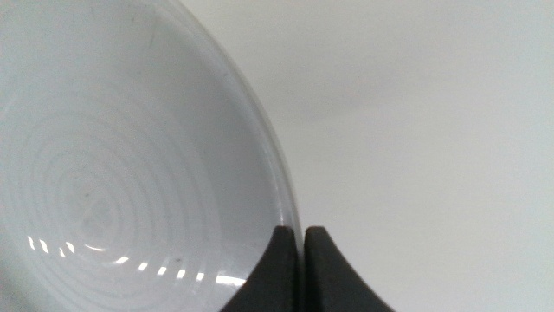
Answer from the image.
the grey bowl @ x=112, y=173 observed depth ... 0.143 m
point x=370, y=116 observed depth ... 0.237 m
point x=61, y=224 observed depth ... 0.154 m
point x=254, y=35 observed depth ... 0.251 m
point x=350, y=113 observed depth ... 0.240 m
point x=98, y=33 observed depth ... 0.133 m
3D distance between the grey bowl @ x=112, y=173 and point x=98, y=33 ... 0.049 m
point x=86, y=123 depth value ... 0.141 m
